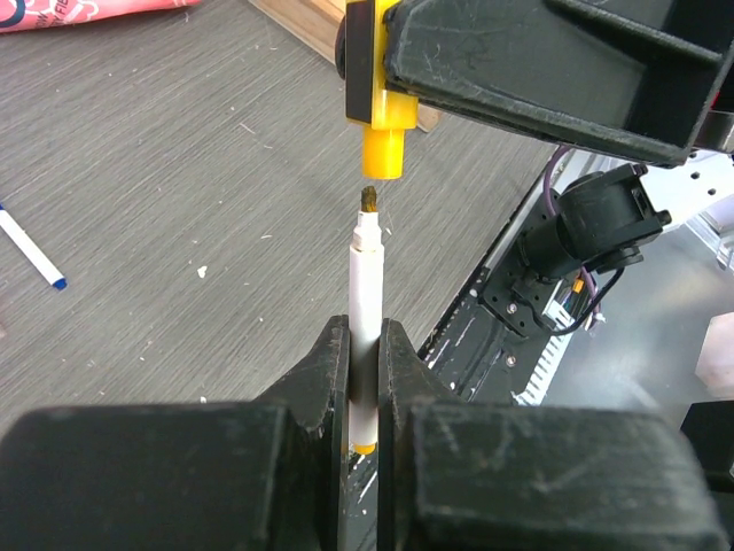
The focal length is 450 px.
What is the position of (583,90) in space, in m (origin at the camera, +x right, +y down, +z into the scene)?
(0.050, -0.043, 0.103)

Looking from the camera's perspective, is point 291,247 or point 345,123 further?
point 345,123

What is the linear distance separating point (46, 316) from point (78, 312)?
0.020 m

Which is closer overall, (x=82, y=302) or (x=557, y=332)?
(x=82, y=302)

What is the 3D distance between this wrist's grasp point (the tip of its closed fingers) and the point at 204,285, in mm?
260

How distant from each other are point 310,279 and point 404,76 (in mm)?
336

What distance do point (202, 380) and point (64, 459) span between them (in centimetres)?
34.2

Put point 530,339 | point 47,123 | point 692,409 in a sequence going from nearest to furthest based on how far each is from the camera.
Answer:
point 47,123, point 530,339, point 692,409

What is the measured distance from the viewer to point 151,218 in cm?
37.4

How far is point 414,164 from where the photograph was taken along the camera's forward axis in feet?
1.641

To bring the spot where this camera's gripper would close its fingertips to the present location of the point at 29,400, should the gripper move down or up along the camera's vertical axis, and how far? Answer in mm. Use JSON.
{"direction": "down", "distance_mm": 67}

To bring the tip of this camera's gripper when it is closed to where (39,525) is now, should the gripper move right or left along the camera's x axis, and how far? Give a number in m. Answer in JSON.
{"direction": "left", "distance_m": 0.019}

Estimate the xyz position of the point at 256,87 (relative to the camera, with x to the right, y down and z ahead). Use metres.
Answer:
(-0.113, -0.193, 0.454)

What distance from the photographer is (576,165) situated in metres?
0.606

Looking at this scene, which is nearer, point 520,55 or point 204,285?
point 520,55

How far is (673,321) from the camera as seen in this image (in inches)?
22.70

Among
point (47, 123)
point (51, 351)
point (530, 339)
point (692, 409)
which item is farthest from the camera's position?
point (692, 409)

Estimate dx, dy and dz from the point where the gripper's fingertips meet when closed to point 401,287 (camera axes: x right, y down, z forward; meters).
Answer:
(0.036, -0.007, 0.294)

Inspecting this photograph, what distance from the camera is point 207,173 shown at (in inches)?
15.95

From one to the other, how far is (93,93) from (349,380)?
0.399 meters

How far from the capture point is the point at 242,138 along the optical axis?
430 millimetres

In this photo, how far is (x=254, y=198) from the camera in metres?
0.415

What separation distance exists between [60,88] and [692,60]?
0.451 m

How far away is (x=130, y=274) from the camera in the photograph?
1.160 feet

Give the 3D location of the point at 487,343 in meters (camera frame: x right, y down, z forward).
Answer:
(0.123, 0.068, 0.458)

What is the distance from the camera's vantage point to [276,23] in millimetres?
491

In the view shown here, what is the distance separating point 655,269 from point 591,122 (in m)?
0.600
